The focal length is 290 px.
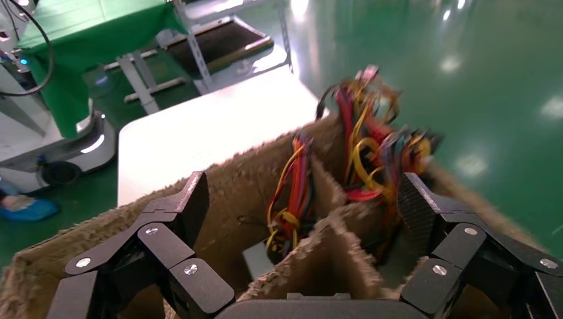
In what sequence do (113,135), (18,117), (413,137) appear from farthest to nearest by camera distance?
(113,135), (18,117), (413,137)

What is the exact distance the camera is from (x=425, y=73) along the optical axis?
193.6cm

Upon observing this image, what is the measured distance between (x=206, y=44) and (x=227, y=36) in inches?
5.74

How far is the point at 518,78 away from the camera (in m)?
1.726

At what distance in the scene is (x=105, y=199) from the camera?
1.637 meters

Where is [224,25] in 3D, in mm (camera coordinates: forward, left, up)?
(2004, 409, 953)

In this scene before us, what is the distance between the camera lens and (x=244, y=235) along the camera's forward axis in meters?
0.382

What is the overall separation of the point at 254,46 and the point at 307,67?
646 millimetres

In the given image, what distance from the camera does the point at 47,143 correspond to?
1.583 meters

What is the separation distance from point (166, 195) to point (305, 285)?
172 millimetres

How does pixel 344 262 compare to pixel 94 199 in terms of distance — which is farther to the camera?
pixel 94 199

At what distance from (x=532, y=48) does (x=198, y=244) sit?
2.503 m

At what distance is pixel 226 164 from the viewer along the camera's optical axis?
1.034 feet

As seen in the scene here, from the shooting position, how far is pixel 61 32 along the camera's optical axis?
3.512ft

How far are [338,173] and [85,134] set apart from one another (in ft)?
6.046

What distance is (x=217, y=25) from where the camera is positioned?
79.56 inches

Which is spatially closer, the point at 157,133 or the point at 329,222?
the point at 329,222

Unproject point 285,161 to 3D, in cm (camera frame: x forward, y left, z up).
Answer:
(33.8, -0.3, 0.2)

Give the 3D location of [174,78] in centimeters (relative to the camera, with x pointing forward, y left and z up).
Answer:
(253.8, 96.1, 74.5)

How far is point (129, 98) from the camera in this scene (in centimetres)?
235.1

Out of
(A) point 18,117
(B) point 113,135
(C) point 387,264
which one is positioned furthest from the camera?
(B) point 113,135

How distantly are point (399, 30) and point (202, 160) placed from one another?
232.9 cm

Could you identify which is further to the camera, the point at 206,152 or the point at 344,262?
the point at 206,152
